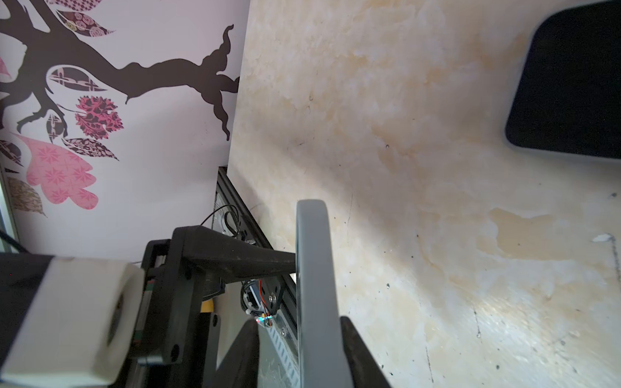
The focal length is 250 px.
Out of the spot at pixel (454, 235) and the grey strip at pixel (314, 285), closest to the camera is the grey strip at pixel (314, 285).
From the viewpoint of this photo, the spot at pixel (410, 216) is 22.3 centimeters away.
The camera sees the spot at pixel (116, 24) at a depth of 45.6 centimeters.
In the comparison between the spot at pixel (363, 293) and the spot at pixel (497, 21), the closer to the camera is the spot at pixel (497, 21).
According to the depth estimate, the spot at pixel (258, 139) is 47.5 centimeters from the camera.
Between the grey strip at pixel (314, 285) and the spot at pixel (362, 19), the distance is 27.6 centimeters.
